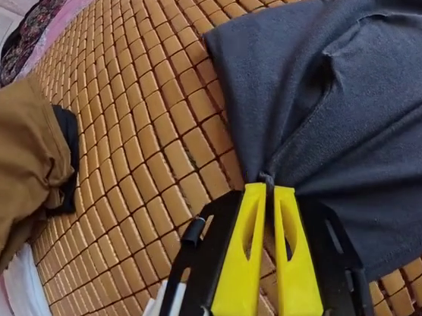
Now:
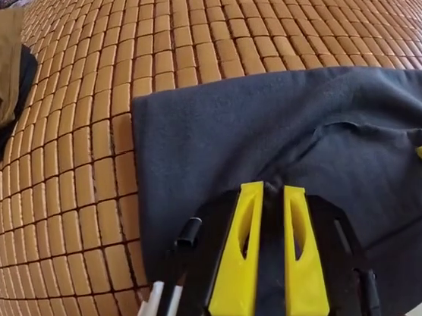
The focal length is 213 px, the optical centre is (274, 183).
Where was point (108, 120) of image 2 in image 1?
[178, 139]
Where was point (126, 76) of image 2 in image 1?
[178, 95]
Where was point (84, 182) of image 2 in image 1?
[175, 203]
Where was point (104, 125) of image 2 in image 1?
[176, 145]
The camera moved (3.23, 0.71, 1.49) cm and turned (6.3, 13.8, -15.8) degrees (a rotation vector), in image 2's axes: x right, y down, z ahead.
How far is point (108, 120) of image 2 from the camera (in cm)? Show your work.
Match in image 1: (178, 139)
Lens distortion: too large to triangulate
Depth by eye ≈ 17.0 cm
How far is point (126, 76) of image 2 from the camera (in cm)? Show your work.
Match in image 1: (178, 95)
Lens distortion: too large to triangulate
Depth by eye ≈ 18.3 cm
